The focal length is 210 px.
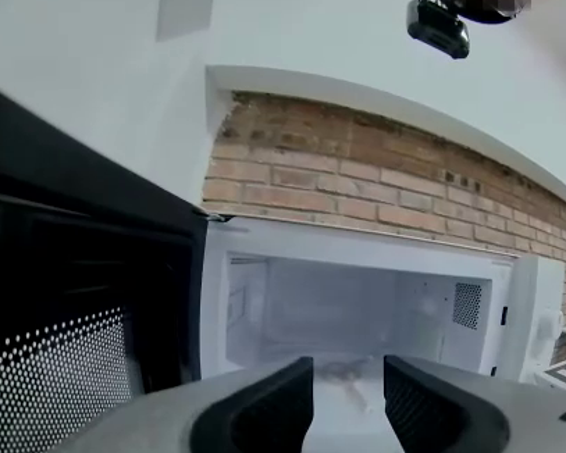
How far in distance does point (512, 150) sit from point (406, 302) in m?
0.634

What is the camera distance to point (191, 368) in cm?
14.1

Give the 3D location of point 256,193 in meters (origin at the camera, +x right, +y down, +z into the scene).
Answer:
(-0.069, -0.084, 0.562)

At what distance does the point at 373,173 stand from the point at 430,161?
8.28 inches

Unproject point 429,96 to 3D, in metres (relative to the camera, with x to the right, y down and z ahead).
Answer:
(0.345, -0.357, 0.420)

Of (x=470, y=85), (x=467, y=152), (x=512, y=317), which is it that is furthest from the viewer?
(x=467, y=152)

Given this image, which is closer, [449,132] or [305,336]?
[305,336]

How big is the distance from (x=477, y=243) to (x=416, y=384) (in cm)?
72.0

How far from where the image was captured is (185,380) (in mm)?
132

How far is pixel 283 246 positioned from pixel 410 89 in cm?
54.1

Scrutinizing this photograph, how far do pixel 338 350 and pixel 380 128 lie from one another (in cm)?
62.3

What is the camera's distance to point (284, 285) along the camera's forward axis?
0.435 meters

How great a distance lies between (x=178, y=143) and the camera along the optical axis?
462mm

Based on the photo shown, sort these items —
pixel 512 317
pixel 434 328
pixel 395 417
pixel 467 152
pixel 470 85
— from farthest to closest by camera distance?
1. pixel 467 152
2. pixel 470 85
3. pixel 434 328
4. pixel 512 317
5. pixel 395 417

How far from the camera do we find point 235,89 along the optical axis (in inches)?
22.15

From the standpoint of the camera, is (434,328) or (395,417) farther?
(434,328)

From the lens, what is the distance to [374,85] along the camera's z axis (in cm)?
43.6

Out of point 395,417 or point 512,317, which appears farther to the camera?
point 512,317

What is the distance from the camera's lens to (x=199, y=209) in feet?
0.502

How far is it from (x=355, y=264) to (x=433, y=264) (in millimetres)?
78

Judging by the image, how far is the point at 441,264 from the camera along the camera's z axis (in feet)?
0.514

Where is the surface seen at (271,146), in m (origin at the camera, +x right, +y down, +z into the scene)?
(-0.036, -0.218, 0.583)

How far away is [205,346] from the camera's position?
0.163 metres
